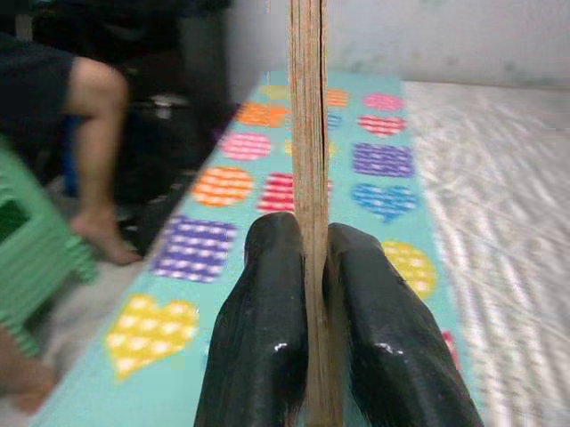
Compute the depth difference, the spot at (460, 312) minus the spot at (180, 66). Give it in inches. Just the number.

-20.0

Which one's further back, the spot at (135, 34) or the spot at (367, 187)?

spot at (135, 34)

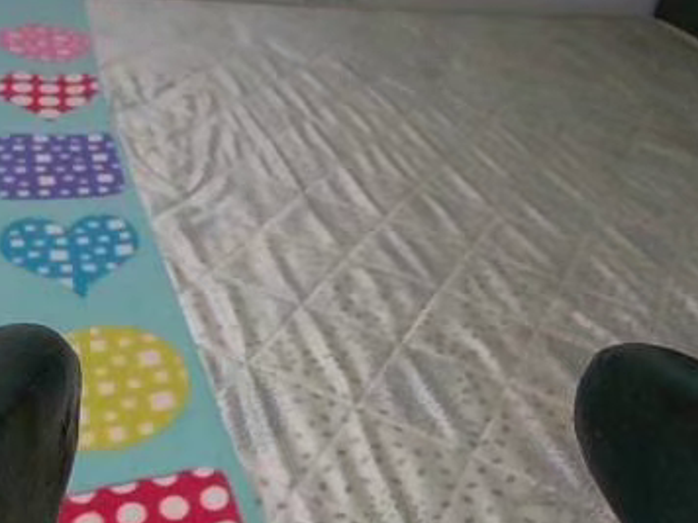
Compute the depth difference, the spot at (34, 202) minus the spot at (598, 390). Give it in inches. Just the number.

26.6

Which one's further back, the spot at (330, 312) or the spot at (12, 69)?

spot at (12, 69)

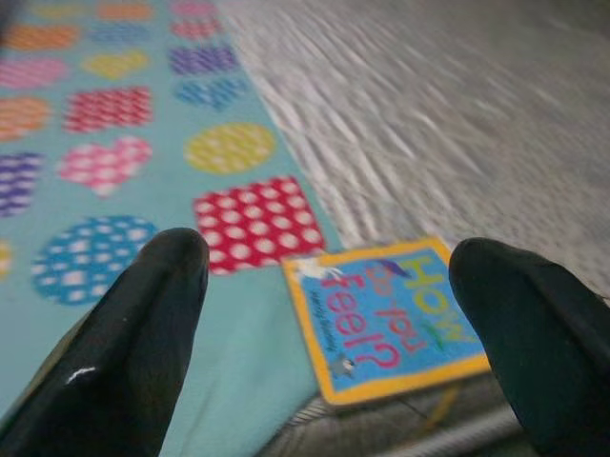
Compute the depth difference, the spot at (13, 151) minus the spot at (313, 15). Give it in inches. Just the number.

-19.2

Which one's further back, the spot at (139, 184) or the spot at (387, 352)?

spot at (139, 184)

